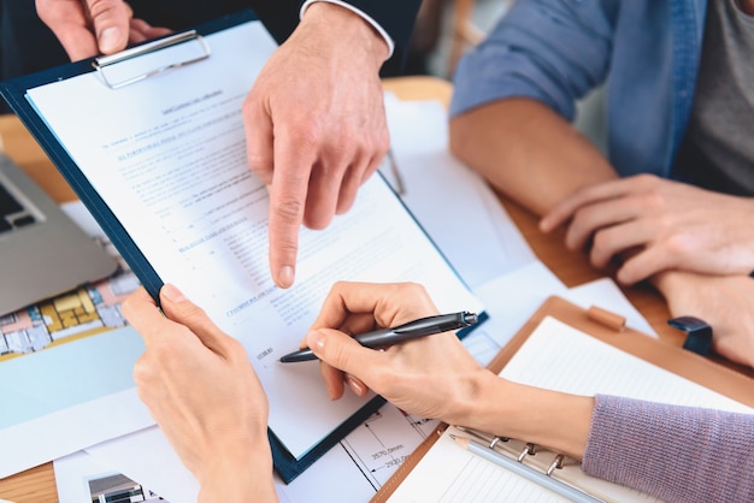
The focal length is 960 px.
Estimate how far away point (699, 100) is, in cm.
77.4
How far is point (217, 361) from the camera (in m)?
0.534
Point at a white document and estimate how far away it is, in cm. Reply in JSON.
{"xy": [228, 213], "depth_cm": 61.0}
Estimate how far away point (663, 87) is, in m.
0.791
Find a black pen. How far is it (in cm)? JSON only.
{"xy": [399, 332], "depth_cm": 55.0}
